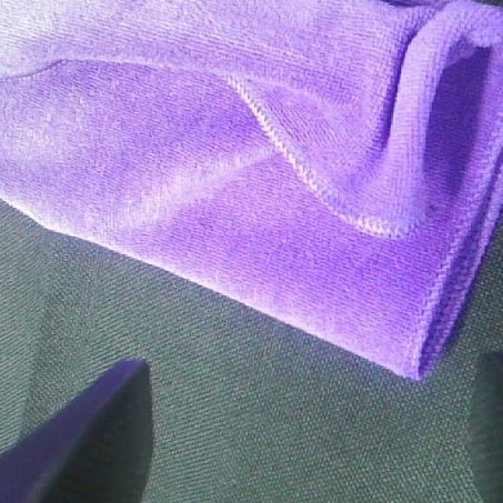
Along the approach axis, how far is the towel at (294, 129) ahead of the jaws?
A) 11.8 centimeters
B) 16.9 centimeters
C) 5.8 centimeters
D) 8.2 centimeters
A) 11.8 centimeters
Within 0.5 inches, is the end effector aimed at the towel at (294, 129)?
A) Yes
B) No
B) No
